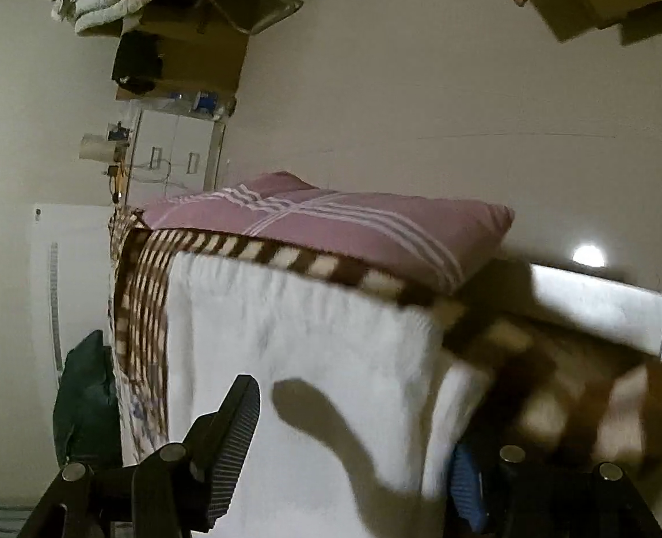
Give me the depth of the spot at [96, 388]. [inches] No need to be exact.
53 inches

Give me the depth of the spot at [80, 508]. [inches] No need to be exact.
2 inches

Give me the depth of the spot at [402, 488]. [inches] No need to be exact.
4 inches

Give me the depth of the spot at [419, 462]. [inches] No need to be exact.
4 inches

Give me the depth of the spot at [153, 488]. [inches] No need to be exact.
2 inches

